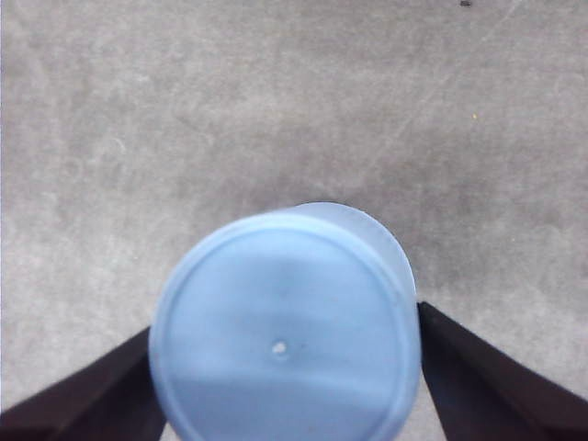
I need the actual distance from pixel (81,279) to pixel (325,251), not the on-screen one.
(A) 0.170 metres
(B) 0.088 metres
(A)
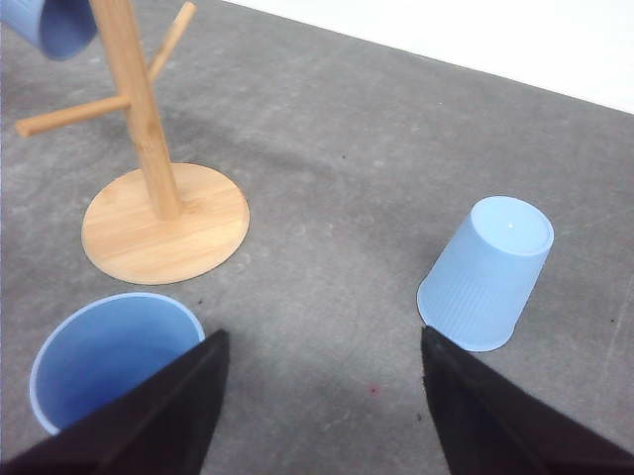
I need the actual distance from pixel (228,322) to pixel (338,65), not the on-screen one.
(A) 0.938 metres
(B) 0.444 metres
(B)
